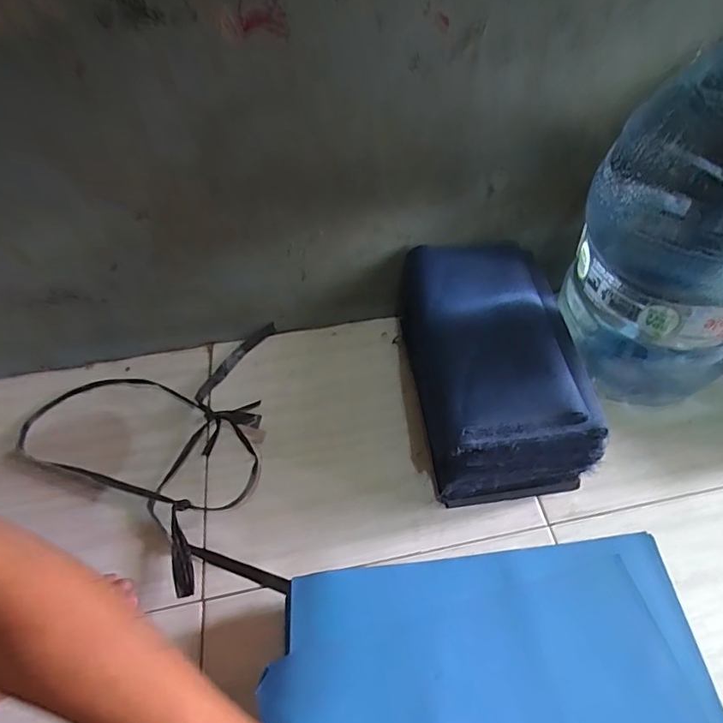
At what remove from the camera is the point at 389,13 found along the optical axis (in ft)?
1.638

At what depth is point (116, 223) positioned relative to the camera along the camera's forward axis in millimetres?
647

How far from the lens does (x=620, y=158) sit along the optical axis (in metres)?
0.503

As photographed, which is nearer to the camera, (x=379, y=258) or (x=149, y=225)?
(x=149, y=225)

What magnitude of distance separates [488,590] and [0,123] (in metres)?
0.678

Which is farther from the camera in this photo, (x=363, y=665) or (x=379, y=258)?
(x=379, y=258)

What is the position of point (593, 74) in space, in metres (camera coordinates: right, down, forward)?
(0.266, -0.325, 0.567)

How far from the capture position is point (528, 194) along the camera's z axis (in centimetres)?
66.2

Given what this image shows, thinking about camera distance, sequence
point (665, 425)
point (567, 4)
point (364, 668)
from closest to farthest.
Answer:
1. point (364, 668)
2. point (567, 4)
3. point (665, 425)

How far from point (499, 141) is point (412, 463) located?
41.6cm

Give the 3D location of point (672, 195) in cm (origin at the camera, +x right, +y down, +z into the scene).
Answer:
(29.6, -15.6, 45.2)

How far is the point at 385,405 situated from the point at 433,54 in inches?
16.28

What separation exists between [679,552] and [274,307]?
2.063ft

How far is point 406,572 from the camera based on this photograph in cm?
46.3

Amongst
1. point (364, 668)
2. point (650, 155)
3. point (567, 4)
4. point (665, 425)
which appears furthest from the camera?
point (665, 425)

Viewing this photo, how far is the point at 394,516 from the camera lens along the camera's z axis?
1.883ft

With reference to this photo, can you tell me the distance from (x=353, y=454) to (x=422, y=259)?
11.35 inches

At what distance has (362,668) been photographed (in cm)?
41.8

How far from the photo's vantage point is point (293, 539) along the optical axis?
1.873 ft

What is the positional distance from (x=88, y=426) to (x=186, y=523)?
22.8cm

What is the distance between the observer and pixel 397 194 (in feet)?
2.157

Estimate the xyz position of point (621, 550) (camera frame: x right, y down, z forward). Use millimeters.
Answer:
(258, 188, 447)

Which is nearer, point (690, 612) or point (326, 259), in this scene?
point (690, 612)
